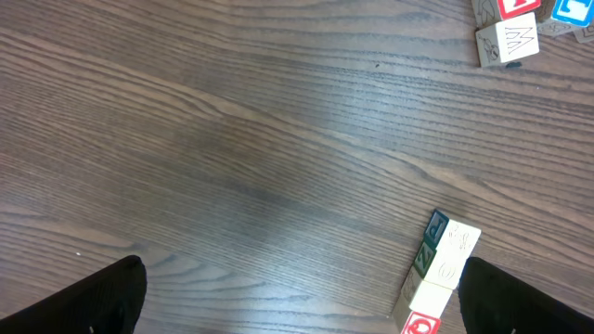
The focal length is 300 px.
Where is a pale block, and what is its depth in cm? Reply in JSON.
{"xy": [506, 40], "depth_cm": 22.8}
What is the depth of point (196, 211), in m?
0.29
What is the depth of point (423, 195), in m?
0.28
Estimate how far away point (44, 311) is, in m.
0.06
